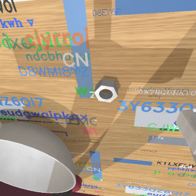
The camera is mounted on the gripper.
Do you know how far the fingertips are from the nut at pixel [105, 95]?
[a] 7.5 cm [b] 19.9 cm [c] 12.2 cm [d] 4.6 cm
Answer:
[c] 12.2 cm
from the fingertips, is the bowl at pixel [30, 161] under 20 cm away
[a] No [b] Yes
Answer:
[a] No
